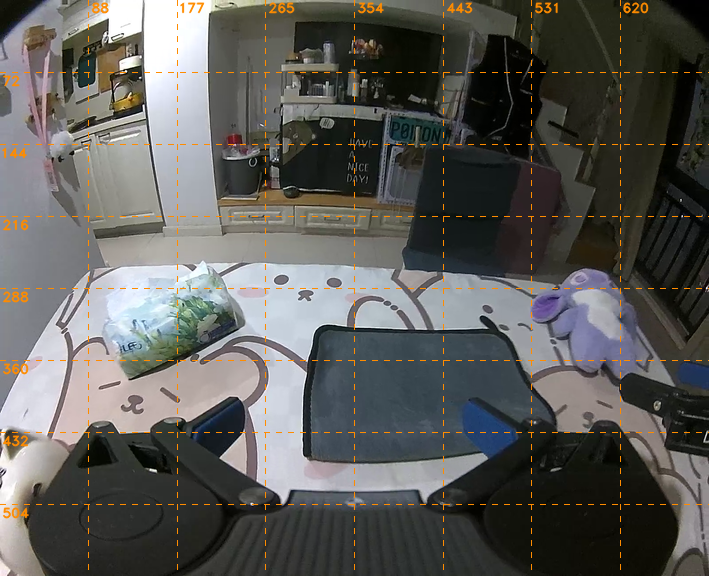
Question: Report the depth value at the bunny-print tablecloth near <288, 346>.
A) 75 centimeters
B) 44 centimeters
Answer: B)

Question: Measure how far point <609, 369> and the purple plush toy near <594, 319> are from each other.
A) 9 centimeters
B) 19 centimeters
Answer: A)

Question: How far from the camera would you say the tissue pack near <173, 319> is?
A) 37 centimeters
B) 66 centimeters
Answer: A)

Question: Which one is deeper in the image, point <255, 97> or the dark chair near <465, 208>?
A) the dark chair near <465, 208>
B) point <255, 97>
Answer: B)

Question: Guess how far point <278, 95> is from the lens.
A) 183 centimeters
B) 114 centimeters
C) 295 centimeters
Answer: A)

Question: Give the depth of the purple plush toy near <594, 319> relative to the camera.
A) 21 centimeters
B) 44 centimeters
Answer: B)

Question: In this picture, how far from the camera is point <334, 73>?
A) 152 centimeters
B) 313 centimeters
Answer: A)

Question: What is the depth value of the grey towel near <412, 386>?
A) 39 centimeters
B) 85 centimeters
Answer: A)

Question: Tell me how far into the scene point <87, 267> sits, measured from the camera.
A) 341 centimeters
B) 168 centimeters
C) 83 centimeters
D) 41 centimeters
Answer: C)

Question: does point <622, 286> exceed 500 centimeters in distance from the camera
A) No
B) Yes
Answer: A)

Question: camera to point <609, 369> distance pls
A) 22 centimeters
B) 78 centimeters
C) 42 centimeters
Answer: C)

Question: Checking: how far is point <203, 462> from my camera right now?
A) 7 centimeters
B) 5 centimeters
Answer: A)

